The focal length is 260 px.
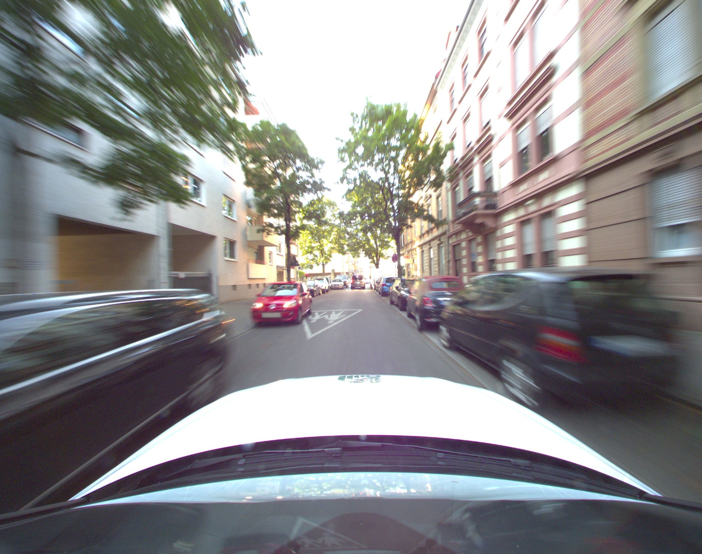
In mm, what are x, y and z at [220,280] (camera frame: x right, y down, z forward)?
(-8166, 284, 15785)

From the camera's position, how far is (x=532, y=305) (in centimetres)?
300

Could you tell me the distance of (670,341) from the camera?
255 cm

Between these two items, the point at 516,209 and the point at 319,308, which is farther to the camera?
the point at 319,308

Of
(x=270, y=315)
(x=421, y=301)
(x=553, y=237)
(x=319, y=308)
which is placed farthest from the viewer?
(x=319, y=308)

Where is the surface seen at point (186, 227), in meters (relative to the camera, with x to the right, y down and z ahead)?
(-8.33, -2.33, 12.92)

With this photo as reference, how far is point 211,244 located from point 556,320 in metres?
16.9

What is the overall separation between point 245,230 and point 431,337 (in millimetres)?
17288

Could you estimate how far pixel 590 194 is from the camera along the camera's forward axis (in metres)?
7.41

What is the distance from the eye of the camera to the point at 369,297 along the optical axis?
20665mm

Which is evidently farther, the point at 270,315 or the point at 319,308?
the point at 319,308

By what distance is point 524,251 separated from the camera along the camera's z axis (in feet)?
34.7

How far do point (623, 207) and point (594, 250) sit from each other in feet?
4.23

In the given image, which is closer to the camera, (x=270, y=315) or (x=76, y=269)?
(x=270, y=315)

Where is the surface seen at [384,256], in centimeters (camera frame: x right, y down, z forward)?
(425, -278, 3913)

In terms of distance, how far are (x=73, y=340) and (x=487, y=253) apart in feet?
48.5

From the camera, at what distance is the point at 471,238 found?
15085 mm

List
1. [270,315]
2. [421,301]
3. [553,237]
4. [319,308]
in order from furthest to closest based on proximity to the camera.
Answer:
[319,308]
[553,237]
[270,315]
[421,301]

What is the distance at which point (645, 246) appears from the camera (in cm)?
605

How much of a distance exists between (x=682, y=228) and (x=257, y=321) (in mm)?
10818

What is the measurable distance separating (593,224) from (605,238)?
0.52m

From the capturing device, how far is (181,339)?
9.39ft

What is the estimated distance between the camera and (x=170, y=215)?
11.8m
